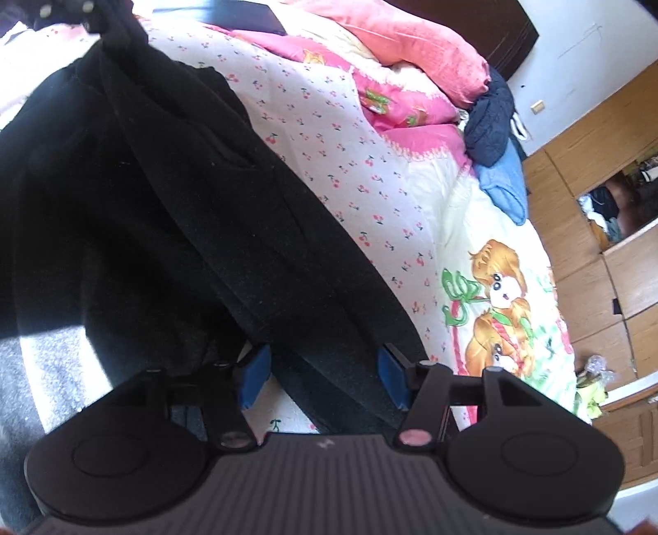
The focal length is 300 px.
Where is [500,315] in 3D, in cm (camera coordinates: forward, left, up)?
(43.6, -28.5, -6.3)

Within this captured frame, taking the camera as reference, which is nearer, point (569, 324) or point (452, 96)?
point (452, 96)

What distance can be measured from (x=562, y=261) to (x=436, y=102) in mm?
1601

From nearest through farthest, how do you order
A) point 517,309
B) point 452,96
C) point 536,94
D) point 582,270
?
point 517,309, point 452,96, point 536,94, point 582,270

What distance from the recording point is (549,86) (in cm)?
108.9

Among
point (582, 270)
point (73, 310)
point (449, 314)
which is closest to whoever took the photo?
point (73, 310)

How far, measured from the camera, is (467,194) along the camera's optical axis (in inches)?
23.43

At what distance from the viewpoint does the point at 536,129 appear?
143.8cm

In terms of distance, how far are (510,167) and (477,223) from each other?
283 mm

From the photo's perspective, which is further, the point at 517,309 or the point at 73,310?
the point at 517,309

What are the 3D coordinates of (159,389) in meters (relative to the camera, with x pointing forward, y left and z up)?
(0.069, 0.044, -0.030)

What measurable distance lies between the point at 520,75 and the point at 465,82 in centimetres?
90.3

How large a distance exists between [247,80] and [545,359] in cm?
74.4

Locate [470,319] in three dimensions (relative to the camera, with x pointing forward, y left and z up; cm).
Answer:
(41.0, -21.3, -6.4)

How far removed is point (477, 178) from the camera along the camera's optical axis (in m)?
0.684

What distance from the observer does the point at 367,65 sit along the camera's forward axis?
0.563m

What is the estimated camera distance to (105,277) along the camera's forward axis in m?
0.137

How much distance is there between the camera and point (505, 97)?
58.1cm

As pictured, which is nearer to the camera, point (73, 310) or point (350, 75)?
point (73, 310)

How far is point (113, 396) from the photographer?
6.2 cm

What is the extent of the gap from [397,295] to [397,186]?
177mm

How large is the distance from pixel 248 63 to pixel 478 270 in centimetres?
48.2

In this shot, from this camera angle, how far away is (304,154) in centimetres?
32.2
